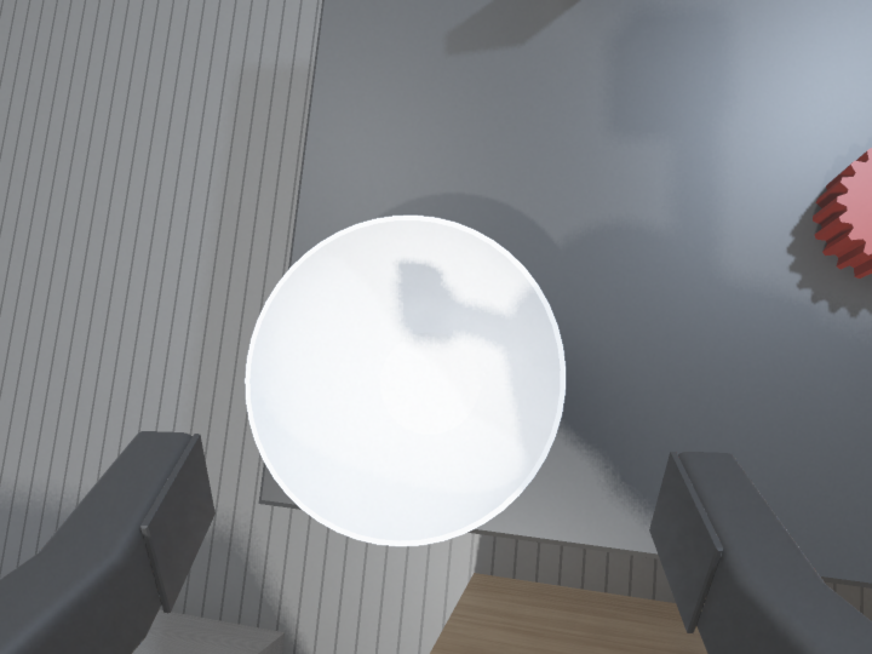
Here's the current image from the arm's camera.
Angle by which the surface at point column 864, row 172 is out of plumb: 90°
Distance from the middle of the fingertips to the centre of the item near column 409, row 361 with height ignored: 4 centimetres
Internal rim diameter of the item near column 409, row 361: 10 centimetres
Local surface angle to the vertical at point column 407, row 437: 45°
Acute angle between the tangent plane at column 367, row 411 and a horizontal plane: 46°
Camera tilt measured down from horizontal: 76°
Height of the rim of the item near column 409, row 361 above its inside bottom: 5 centimetres
